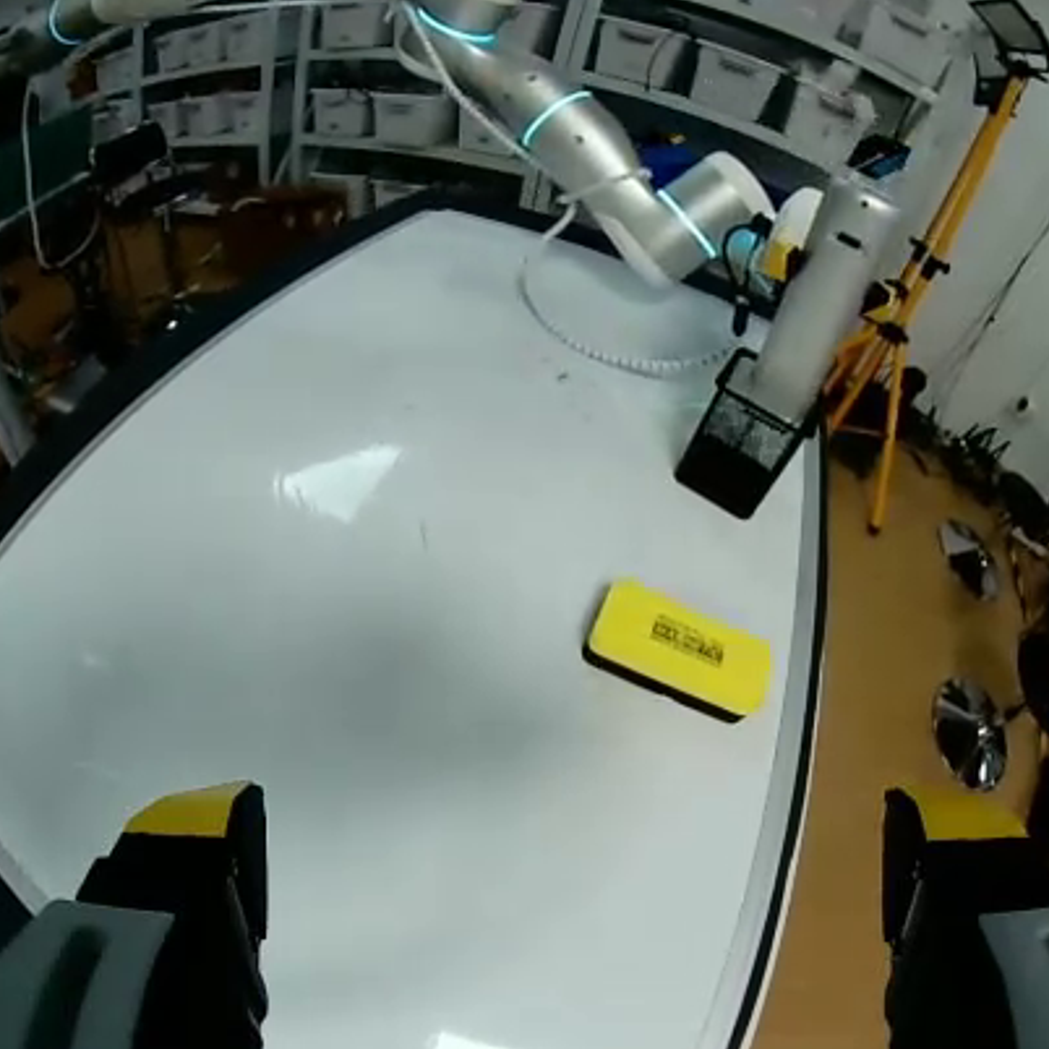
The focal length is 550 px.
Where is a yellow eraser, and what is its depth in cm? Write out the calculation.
Pixel: (656, 643)
Endpoints: (599, 616), (767, 690)
Apparent size = sqrt((767 - 599)**2 + (690 - 616)**2) = 184 px
Real size ~ 11.0 cm
Distance from the camera = focal length * real size / apparent size = 550 * 11.0 / 184 = 32.9 cm
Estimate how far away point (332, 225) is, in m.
1.738
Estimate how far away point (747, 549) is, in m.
0.406
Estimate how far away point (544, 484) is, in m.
0.397
